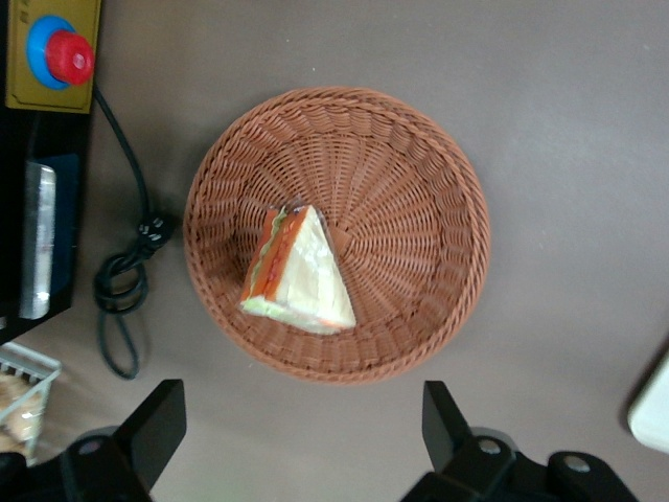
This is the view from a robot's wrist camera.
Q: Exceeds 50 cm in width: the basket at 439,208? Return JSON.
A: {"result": false}
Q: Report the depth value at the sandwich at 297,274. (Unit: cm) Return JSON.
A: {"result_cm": 34}
